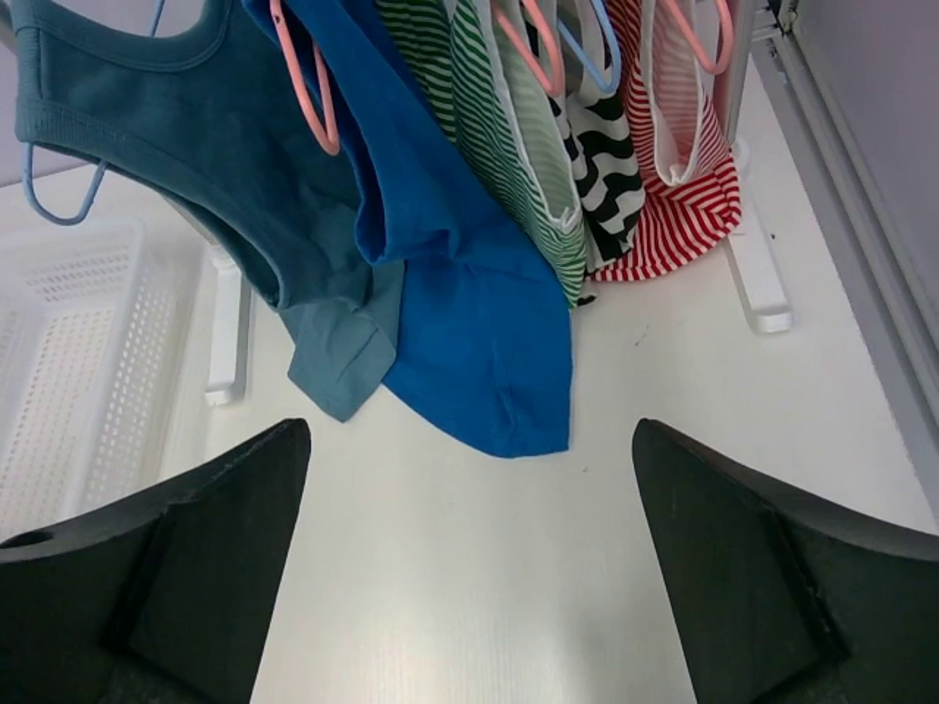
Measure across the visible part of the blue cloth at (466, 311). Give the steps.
Real size: about 32.2 cm
Endpoints: (395, 47), (505, 455)
Size in the image = sqrt((505 - 395)^2 + (455 - 47)^2) = 423 px
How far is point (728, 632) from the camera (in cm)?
9.6
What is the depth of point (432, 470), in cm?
50.9
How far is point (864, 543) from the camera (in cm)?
7.0
